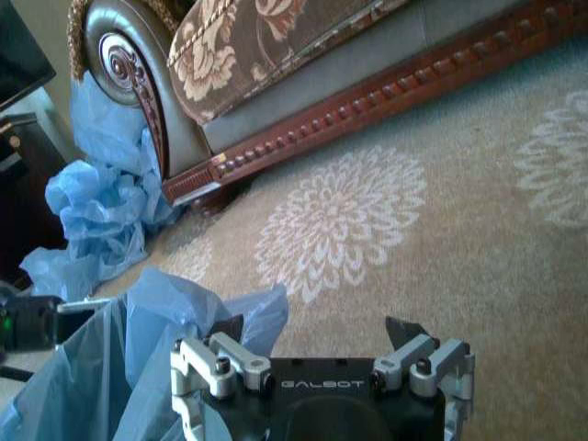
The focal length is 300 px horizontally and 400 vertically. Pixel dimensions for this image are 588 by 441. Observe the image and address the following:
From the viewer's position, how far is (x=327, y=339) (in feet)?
1.666

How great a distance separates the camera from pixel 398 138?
82.4cm

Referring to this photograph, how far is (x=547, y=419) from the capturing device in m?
0.308

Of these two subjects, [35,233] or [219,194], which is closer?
[219,194]

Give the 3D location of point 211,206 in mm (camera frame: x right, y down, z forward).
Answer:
(-323, -56, 1140)

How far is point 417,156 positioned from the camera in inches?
28.48

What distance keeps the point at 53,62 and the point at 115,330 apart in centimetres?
219.2

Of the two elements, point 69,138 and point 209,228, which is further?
point 69,138

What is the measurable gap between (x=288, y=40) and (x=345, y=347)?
0.509 m

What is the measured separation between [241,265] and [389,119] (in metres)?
0.554

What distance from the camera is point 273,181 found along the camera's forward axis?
106.1cm

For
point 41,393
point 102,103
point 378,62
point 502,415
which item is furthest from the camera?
point 102,103

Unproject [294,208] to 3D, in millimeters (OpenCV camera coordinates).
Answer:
(-6, -38, 863)

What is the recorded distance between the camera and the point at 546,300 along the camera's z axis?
1.246 ft

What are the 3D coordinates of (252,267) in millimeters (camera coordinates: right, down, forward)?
(-113, 80, 766)

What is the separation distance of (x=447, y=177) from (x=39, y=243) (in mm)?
2207

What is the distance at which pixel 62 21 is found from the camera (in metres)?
1.769

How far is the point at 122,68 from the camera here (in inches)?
35.97

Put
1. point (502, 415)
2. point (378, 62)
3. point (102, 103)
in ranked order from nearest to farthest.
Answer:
1. point (502, 415)
2. point (378, 62)
3. point (102, 103)

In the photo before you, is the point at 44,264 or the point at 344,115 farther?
the point at 44,264

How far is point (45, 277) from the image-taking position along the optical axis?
1146mm

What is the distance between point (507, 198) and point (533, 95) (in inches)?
10.88

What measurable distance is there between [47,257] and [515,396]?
1497 millimetres
